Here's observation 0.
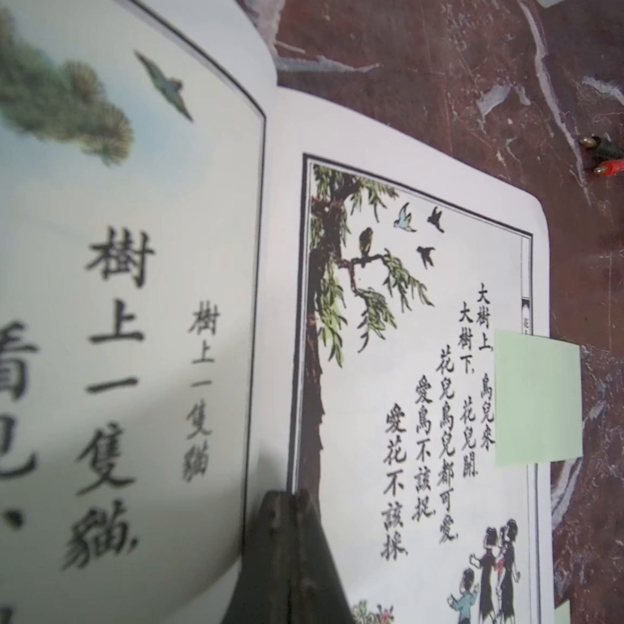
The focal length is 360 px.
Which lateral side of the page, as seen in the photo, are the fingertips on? Right
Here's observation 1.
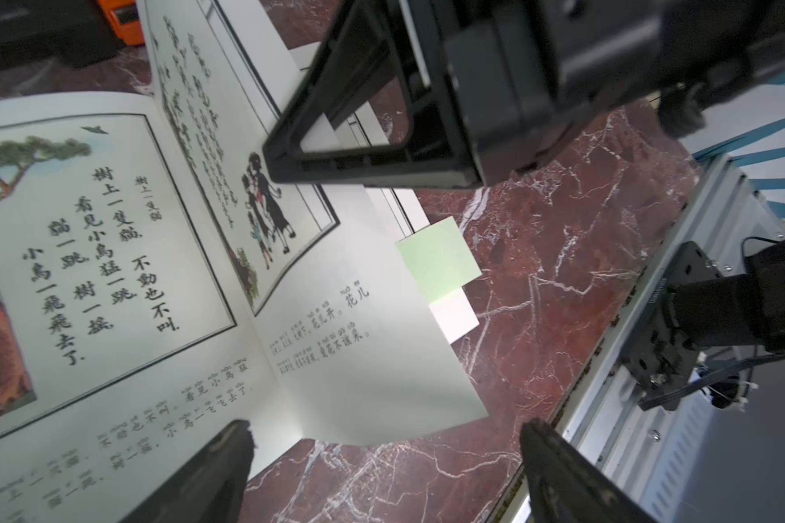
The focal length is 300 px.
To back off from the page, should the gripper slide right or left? Right
